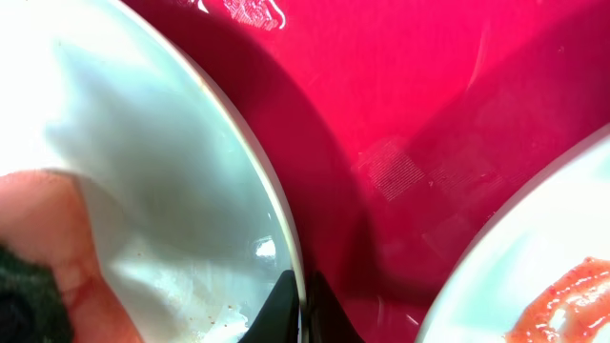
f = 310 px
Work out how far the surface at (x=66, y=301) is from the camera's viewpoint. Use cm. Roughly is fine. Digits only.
11
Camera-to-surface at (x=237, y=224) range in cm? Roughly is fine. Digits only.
9
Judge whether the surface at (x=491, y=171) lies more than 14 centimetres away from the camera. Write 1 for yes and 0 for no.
0
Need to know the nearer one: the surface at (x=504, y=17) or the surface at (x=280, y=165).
surface at (x=504, y=17)
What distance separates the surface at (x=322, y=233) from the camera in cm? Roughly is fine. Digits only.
9
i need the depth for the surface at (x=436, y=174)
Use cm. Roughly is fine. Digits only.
8
